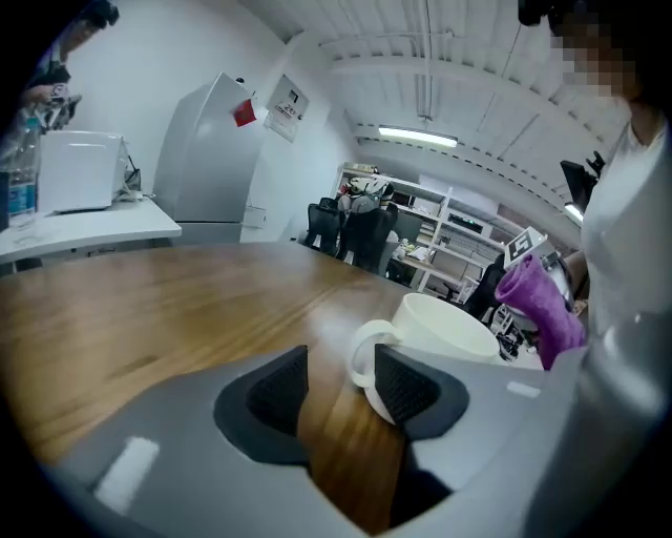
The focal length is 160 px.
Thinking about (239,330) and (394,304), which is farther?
(394,304)

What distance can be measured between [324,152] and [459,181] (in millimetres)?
2824

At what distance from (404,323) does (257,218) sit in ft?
5.939

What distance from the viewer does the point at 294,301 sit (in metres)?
0.242

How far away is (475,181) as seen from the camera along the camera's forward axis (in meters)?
2.495

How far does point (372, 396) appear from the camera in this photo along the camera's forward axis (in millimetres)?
110

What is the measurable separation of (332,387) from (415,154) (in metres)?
4.102

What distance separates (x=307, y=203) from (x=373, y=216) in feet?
4.694

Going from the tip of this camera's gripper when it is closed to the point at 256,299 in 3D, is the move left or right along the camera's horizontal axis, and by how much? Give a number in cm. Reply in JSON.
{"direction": "left", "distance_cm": 12.7}

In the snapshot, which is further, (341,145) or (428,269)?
(341,145)

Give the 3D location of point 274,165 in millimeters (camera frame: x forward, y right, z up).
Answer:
(1449, -690, 1098)

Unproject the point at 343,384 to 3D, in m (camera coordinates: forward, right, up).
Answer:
(0.131, 0.004, -0.111)

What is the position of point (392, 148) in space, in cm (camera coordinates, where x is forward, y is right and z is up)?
(296.8, 118.7, 269.1)

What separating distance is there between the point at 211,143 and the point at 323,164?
77.18 inches

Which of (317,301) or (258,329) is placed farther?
(317,301)

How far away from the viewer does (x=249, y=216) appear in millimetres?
1453

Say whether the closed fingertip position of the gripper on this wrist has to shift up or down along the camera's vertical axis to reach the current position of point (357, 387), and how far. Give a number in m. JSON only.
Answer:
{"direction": "down", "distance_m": 0.061}

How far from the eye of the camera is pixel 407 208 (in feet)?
8.156

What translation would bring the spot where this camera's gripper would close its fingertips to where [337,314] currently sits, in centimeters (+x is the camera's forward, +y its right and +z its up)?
(13.5, -1.1, -2.0)

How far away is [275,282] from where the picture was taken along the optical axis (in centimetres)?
28.0

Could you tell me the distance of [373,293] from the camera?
375 millimetres

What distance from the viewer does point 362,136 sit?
109.93 inches

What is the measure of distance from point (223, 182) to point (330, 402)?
1177 millimetres

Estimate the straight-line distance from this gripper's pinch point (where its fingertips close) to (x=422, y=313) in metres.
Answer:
0.078

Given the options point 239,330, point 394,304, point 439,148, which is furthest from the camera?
point 439,148

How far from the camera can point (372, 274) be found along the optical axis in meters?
0.545

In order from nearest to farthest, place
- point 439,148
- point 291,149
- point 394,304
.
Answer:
point 394,304 < point 291,149 < point 439,148
